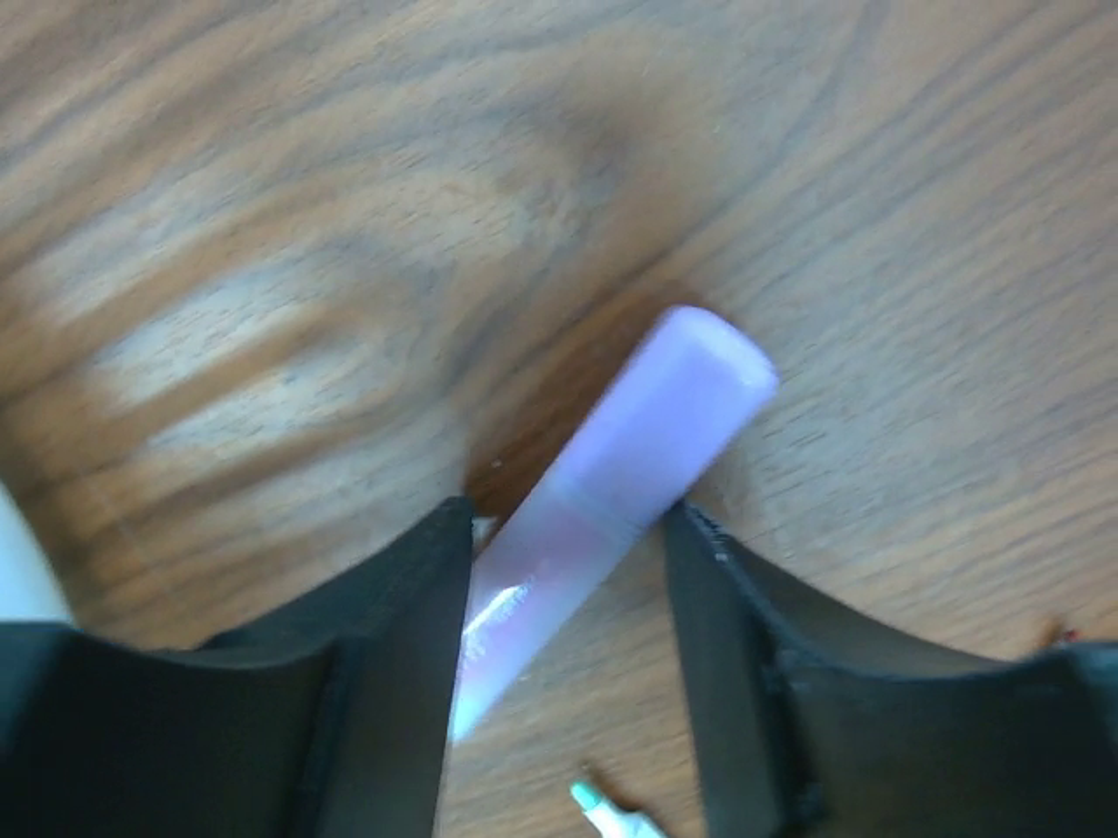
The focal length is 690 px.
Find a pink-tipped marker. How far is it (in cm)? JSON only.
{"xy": [696, 379], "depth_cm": 12.8}
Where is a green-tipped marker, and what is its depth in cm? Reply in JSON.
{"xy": [603, 812], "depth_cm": 17.7}
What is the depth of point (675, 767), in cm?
17.7
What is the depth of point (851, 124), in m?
0.125
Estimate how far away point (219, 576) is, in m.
0.165
